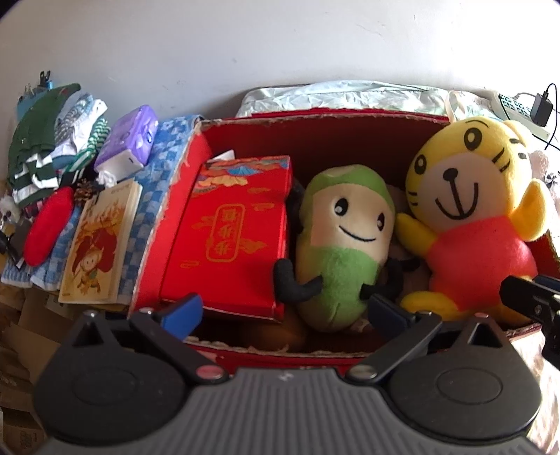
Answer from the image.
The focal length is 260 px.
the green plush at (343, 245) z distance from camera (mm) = 171
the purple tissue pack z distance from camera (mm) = 381
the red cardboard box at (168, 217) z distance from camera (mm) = 174
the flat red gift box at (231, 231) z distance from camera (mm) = 180
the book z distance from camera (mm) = 318
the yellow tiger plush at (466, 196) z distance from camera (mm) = 153
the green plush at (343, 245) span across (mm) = 66
